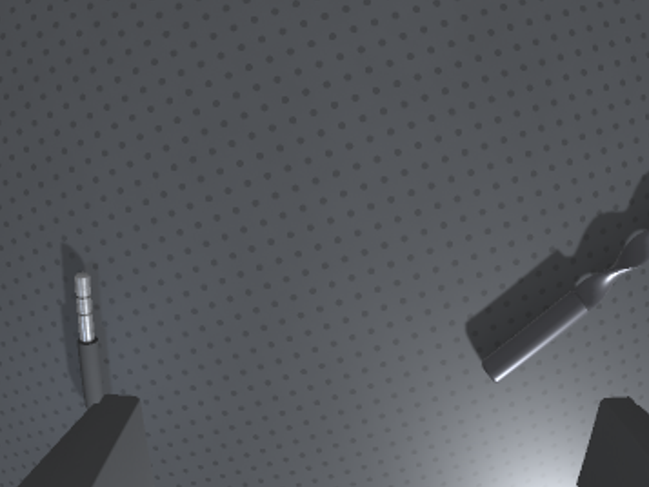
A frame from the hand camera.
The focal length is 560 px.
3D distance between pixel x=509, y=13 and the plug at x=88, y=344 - 0.214m.
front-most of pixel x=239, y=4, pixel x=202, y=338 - Pixel x=239, y=4.
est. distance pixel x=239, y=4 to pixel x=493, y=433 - 0.210m.
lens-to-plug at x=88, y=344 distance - 0.218m.
